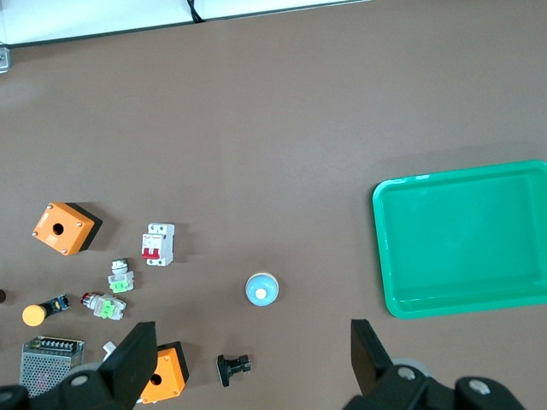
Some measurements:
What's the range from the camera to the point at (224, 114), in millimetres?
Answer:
Its depth is about 652 millimetres.
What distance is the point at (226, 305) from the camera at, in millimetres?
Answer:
It's about 660 millimetres away.
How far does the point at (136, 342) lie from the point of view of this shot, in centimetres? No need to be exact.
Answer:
Looks like 13 centimetres.
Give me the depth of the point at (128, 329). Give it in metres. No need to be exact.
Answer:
About 0.67 metres.
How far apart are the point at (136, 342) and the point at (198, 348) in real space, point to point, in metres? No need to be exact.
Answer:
Just about 0.59 metres.
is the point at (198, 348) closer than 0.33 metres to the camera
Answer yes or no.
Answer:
No.
